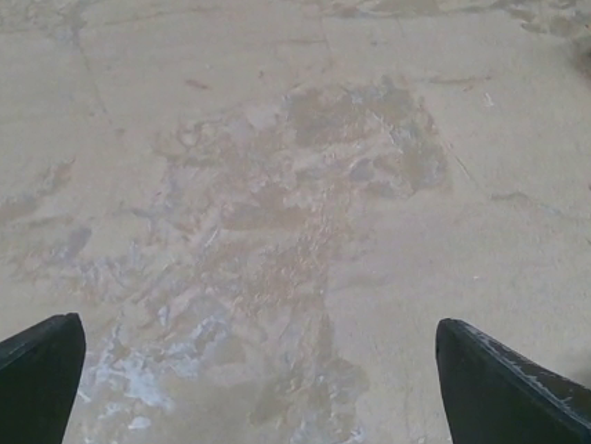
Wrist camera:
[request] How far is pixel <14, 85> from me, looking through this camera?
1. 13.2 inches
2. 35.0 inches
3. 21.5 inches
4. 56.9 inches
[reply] 1
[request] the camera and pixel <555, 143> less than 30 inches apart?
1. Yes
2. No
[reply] 1
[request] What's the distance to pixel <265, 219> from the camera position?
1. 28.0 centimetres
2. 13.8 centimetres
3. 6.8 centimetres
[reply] 1
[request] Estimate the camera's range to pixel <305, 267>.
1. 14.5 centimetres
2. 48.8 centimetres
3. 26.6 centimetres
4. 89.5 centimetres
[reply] 3
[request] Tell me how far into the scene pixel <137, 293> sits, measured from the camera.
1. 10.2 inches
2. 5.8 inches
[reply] 1
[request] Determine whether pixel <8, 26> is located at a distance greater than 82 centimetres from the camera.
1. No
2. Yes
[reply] 1
